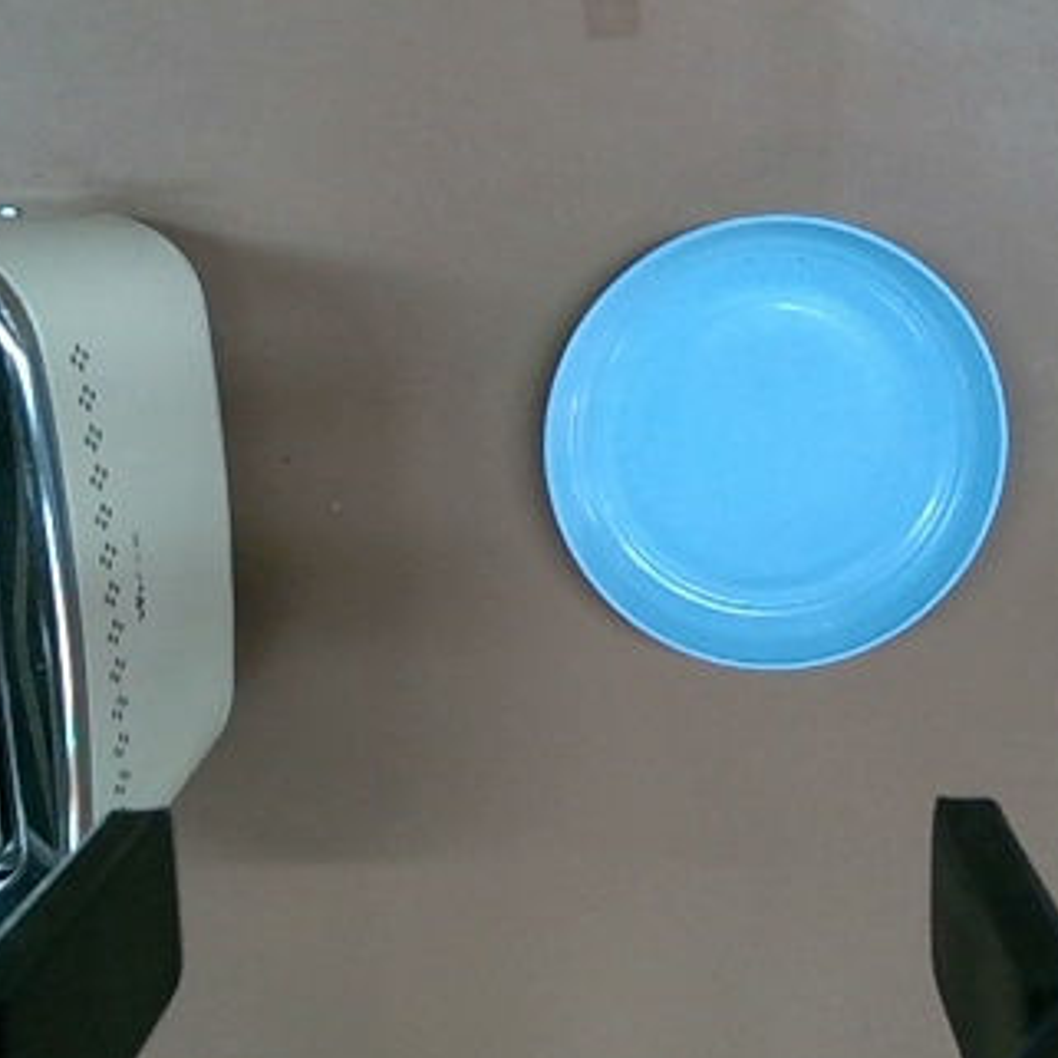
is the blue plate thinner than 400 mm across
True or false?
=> true
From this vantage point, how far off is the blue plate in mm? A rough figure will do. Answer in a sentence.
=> Along the camera's viewing axis, the blue plate is 558 mm out.
